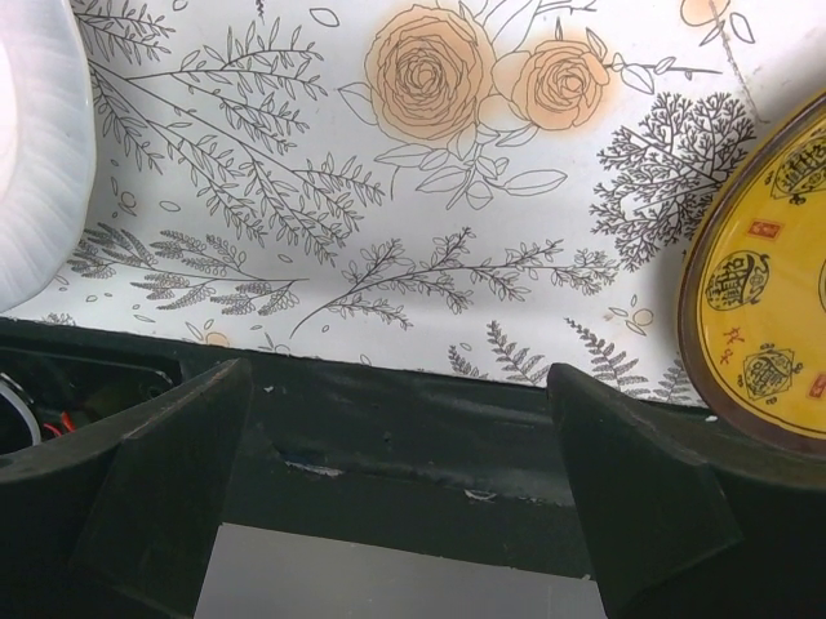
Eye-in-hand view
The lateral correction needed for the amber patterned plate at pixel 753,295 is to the right.
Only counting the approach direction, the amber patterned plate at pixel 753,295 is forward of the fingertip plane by 36mm.
